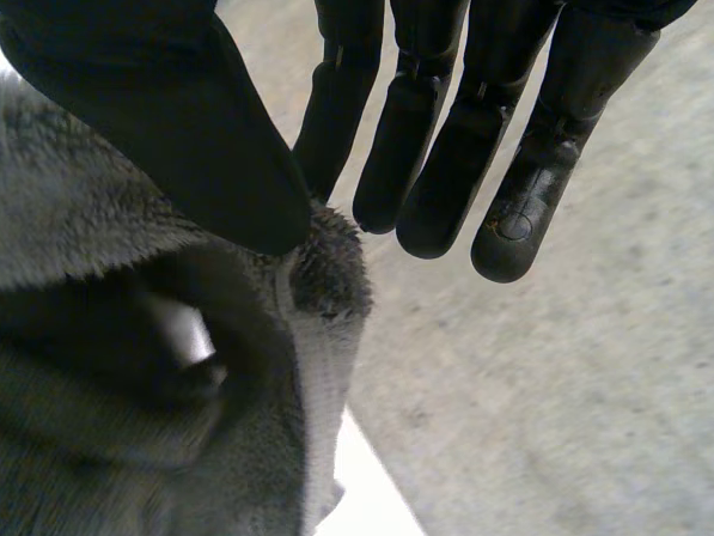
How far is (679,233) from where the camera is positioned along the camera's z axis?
0.535 m

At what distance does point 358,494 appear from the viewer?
0.511m

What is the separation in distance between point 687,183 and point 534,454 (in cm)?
36.1

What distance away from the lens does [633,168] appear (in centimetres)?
56.4

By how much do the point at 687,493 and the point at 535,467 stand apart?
150mm

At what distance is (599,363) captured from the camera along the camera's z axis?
0.537m

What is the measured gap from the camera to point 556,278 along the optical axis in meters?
0.570

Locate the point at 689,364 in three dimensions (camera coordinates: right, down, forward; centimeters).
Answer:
(36.3, 10.5, 50.8)

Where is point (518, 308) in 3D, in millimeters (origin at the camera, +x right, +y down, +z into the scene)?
(198, 49, 577)

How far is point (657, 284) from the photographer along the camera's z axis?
53.3 cm

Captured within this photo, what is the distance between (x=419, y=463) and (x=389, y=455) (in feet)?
0.127

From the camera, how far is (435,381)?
0.594 m

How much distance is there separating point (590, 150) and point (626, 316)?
0.686 ft

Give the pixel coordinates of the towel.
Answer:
[123, 406]

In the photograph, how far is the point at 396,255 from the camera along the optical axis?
2.105ft
